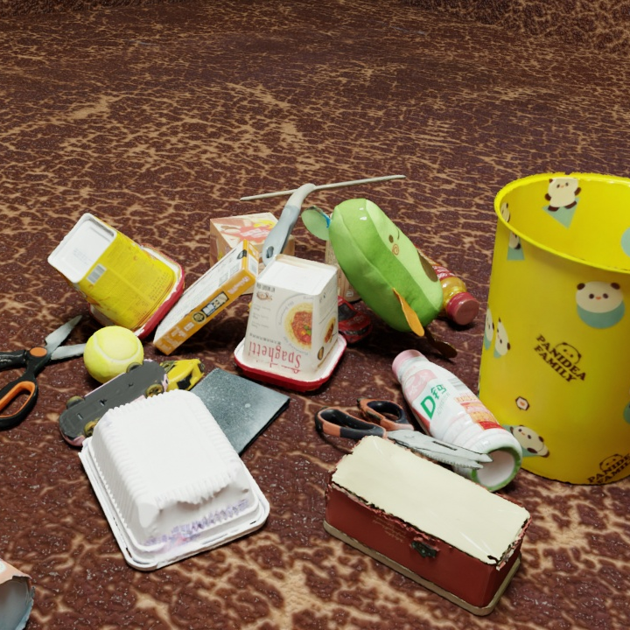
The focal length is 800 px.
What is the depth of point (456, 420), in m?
0.81
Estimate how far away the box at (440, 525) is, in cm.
70.5
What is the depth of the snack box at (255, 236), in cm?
111.6
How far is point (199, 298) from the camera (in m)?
0.94
